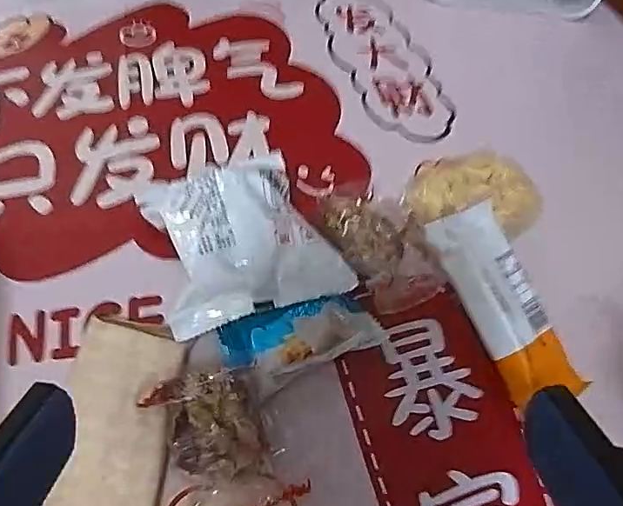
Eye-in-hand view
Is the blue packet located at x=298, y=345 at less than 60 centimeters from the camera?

yes

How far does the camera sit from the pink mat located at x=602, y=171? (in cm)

39.8

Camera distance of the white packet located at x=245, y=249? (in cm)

26.0

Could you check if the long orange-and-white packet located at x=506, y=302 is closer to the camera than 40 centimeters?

yes

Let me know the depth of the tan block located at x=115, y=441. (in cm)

22.7

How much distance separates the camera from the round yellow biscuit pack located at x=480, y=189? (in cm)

32.5

